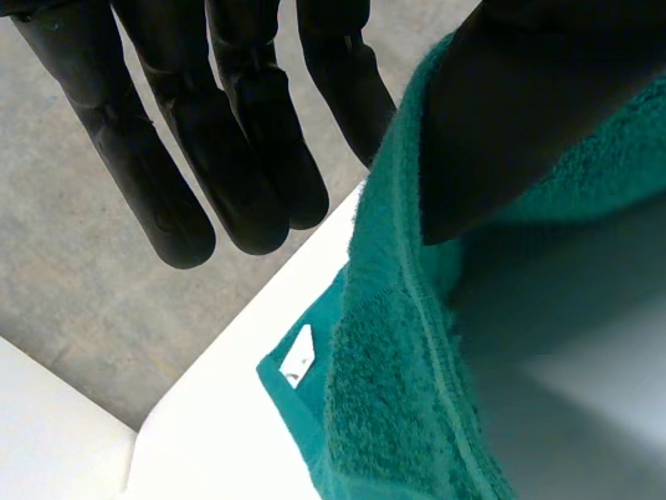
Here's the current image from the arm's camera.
<question>Pixel (185, 444) or pixel (225, 312), farther from camera?</question>
<answer>Pixel (225, 312).</answer>
<question>Pixel (22, 414) or pixel (143, 399), farther from camera?</question>
<answer>Pixel (143, 399).</answer>
<question>Pixel (113, 220) or pixel (59, 428), farther from camera?</question>
<answer>Pixel (113, 220).</answer>
<question>Pixel (90, 167) is how far from the camera?</question>
<answer>Around 58.8 cm.</answer>
<question>Give the 3D distance separating pixel (90, 167) and pixel (225, 312).</question>
<answer>Around 25.1 cm.</answer>
<question>What's the length of the vector from pixel (185, 444) to pixel (113, 220)?</question>
<answer>Around 30.0 cm.</answer>
